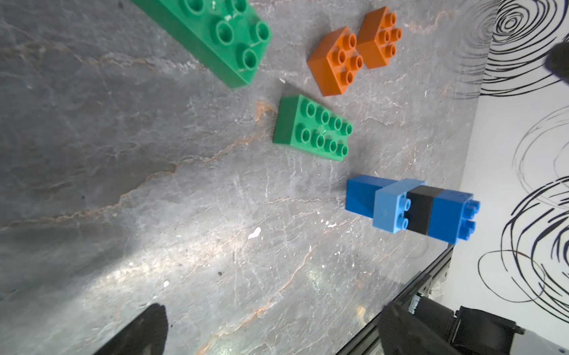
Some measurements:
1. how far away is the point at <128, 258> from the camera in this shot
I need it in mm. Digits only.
110
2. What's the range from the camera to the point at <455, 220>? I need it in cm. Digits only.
17.4
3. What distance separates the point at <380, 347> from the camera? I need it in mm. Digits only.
380
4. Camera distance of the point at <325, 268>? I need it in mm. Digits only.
237
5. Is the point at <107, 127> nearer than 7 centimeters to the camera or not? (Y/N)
N
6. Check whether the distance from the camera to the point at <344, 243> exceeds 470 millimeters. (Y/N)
N
